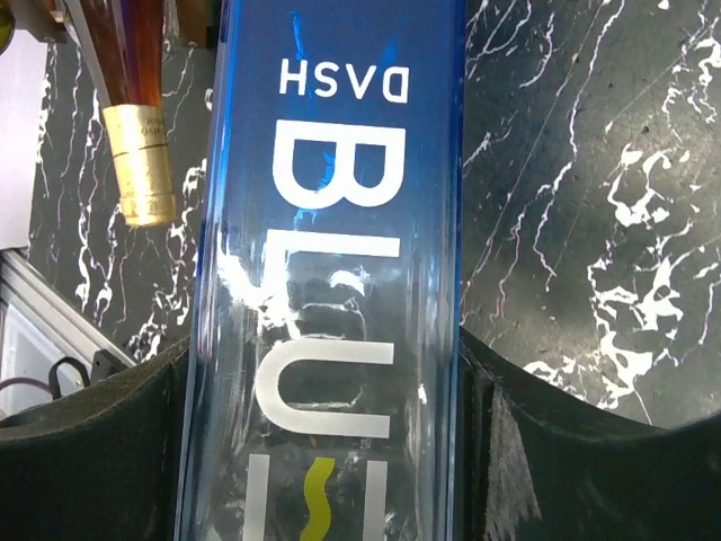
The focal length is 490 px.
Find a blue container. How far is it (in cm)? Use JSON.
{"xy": [321, 423], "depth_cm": 10.0}
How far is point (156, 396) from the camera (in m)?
0.092
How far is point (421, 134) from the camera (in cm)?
11.3
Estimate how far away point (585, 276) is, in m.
0.278
